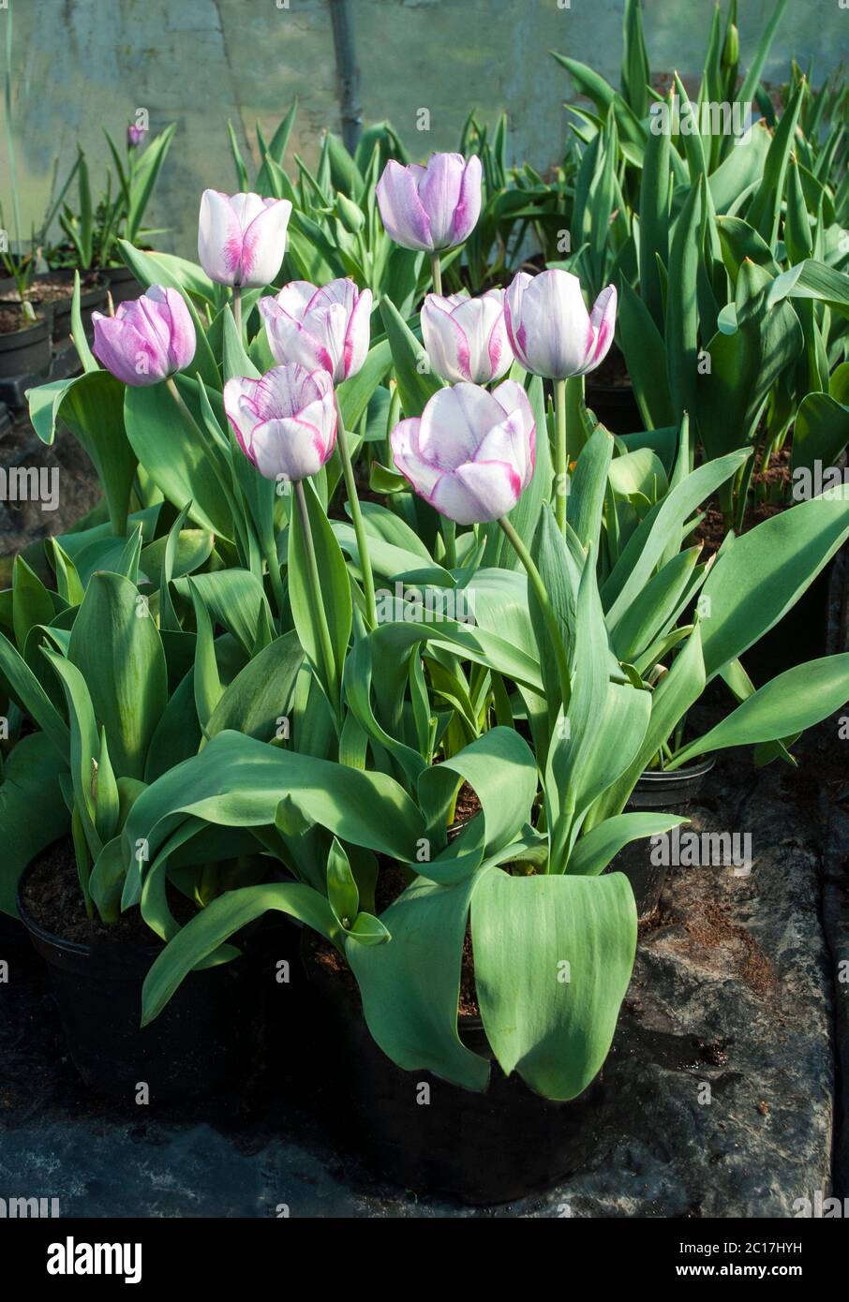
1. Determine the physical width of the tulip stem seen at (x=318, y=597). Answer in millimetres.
6 mm
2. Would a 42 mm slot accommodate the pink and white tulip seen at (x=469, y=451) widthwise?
No
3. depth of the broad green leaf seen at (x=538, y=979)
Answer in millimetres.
1007 mm
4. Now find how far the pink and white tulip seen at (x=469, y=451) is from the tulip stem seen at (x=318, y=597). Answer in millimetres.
167 mm
